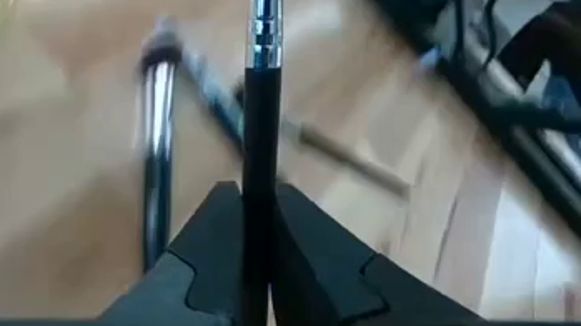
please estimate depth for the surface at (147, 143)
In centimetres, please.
around 25.0 cm

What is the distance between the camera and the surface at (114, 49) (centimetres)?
around 26.5 cm

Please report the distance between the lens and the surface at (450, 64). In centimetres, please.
around 54.2 cm

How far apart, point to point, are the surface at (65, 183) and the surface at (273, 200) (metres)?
around 0.145 m

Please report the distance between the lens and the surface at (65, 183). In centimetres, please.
around 21.3 cm

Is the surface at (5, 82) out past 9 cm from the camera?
yes

